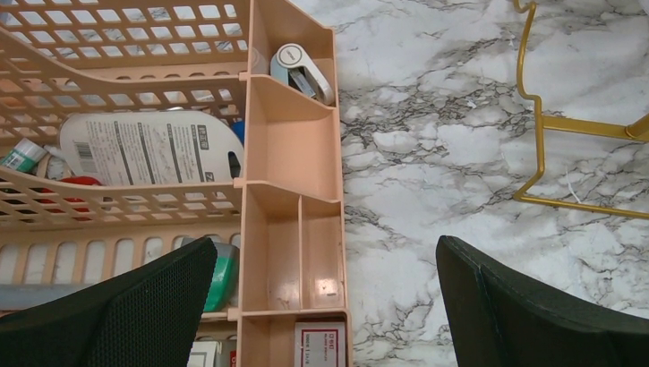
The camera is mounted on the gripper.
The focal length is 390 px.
Estimate the distance from the camera to the point at 250,345. Use meters. Reply in plain English.

The depth at the point at 250,345 is 0.234 metres.

From this vantage point, how far off is the point at 390,319 in meters? Reply in plain English.

The camera's distance to the point at 390,319 comes out to 0.296 metres.

what's the real distance the point at 140,176 to the point at 15,272
Use meters. Reply in plain English.

The segment joining the point at 140,176 and the point at 15,272 has a length of 0.129 metres.

From where the camera stands, is the point at 442,116 or the point at 217,159 closer? Reply in plain English.

The nearer to the camera, of the point at 442,116 and the point at 217,159, is the point at 217,159.

